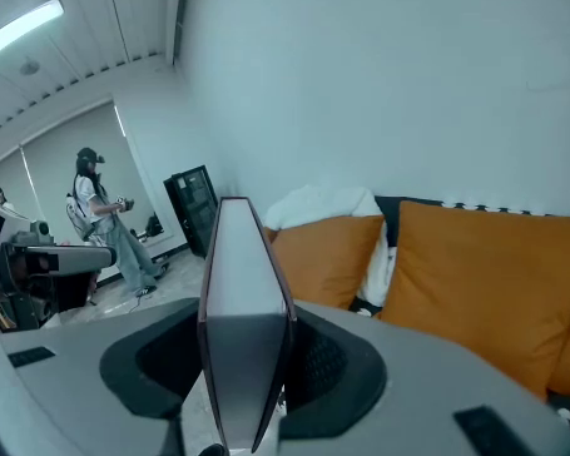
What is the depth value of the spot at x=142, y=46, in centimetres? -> Around 133.2 cm.
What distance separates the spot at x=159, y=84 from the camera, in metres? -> The camera is 1.819 m from the spot at x=159, y=84.
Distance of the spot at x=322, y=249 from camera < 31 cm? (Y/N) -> N
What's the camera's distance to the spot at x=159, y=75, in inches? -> Roughly 70.0 in.
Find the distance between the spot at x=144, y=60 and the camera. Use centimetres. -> I'd estimate 158.7 cm.
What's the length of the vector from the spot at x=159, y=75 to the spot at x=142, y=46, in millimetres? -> Just about 482 mm.
